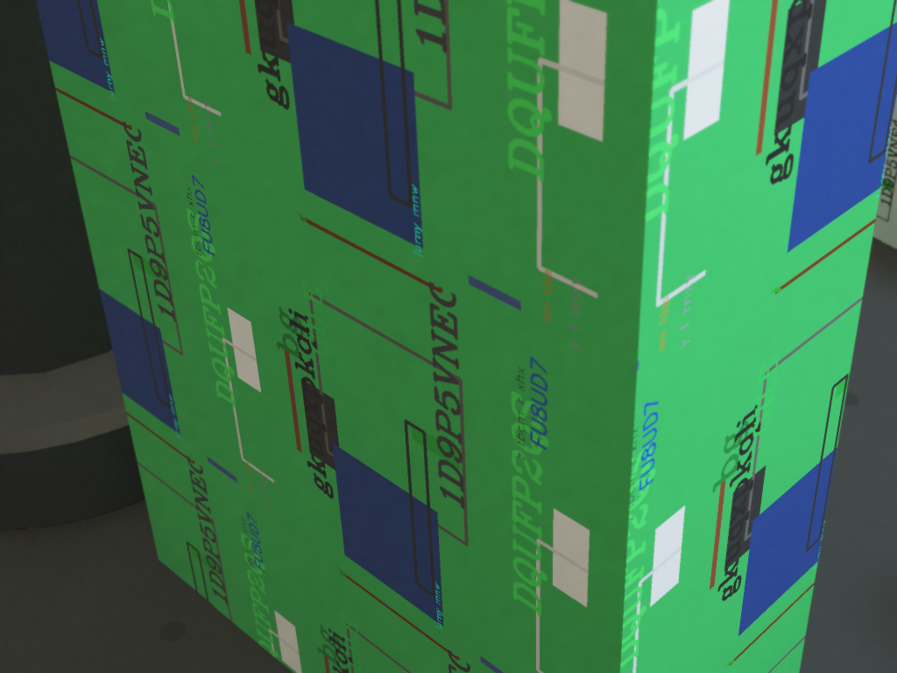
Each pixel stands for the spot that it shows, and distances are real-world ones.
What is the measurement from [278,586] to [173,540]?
0.048 meters

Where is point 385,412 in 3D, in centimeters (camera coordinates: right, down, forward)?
(-1.2, 1.4, 25.3)

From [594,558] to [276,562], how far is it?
11.4 centimetres

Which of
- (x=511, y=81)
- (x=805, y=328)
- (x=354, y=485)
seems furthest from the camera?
(x=354, y=485)

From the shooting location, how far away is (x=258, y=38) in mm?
229

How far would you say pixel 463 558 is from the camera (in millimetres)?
256

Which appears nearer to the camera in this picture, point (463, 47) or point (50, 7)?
point (463, 47)

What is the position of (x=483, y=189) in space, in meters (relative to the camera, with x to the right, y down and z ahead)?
(0.005, -0.022, 0.204)

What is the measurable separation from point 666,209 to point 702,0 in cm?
2.9

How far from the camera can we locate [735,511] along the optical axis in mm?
243

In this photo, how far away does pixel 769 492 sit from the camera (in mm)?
251

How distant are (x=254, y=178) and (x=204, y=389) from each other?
0.071 metres

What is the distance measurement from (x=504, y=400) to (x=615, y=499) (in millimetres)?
25

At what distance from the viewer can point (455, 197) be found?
0.210 meters

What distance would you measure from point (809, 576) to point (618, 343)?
112 millimetres

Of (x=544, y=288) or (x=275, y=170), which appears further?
(x=275, y=170)

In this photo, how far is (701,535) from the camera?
0.776 ft

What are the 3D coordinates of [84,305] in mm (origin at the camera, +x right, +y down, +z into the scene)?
(-102, -9, 384)

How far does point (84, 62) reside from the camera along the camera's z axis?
0.278m

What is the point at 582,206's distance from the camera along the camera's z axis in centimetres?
19.1

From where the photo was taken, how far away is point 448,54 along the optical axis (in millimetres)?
197

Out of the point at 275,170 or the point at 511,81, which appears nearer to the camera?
the point at 511,81

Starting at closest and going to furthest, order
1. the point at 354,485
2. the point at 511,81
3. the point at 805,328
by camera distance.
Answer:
the point at 511,81 → the point at 805,328 → the point at 354,485
